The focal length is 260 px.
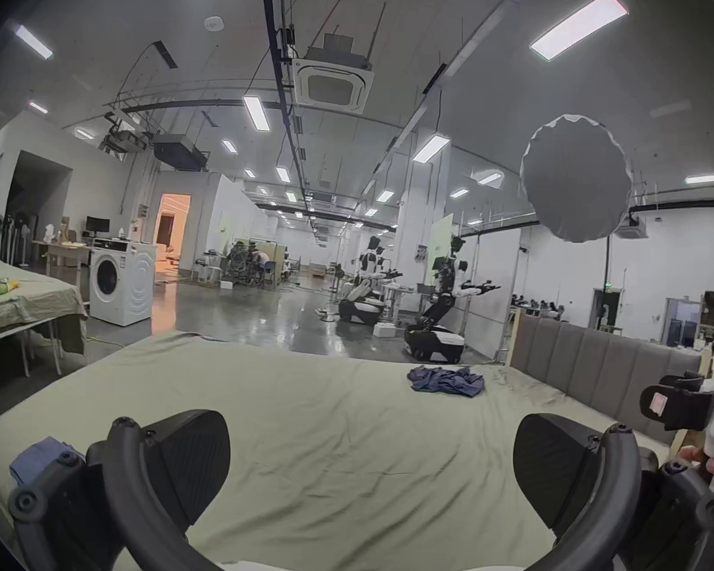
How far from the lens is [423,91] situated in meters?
4.585

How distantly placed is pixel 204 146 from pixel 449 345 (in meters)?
9.011

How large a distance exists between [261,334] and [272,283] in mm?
4613

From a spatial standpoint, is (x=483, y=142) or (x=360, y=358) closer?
(x=360, y=358)

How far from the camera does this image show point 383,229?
8.422m

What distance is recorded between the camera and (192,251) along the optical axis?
628.6 cm

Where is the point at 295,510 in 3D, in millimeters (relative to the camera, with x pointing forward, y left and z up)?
(316, 112, -381)

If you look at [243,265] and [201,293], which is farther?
[243,265]

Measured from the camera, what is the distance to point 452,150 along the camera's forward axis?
6.923m

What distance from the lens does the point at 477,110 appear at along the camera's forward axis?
4.667 metres

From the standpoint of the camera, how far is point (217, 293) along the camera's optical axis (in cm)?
498.2

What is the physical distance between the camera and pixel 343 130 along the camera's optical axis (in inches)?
272.93

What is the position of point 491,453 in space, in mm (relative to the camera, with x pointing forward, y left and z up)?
(521, -354, -451)

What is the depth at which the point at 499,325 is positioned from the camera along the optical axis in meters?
2.880

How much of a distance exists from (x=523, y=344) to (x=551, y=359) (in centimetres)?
23.9

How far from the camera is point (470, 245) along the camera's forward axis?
12.822 ft

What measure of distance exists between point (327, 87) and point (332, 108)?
0.510 m

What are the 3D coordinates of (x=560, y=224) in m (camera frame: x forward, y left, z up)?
(1.313, -1.345, 0.420)

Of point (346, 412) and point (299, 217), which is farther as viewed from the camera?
point (299, 217)

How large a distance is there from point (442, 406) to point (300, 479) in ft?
1.938

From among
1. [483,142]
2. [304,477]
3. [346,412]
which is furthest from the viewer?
[483,142]

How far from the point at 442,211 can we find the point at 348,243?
3.219 m

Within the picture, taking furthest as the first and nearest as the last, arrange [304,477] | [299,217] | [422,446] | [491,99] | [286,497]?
[299,217]
[491,99]
[422,446]
[304,477]
[286,497]
